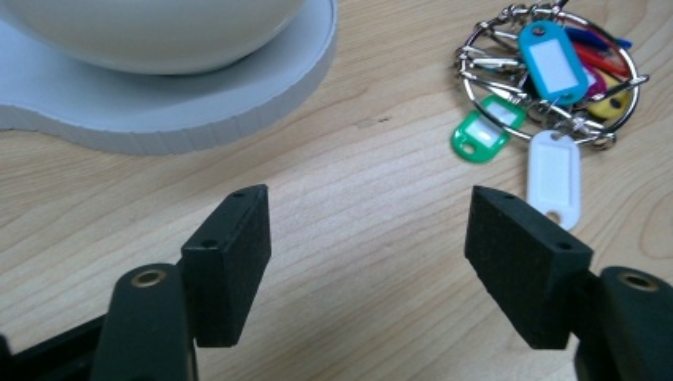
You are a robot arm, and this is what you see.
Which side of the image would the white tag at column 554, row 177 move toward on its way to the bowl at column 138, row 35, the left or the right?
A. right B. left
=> B.
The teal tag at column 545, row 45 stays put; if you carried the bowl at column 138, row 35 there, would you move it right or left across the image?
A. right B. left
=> A.
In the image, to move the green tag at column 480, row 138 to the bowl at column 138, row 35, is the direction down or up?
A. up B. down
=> A.
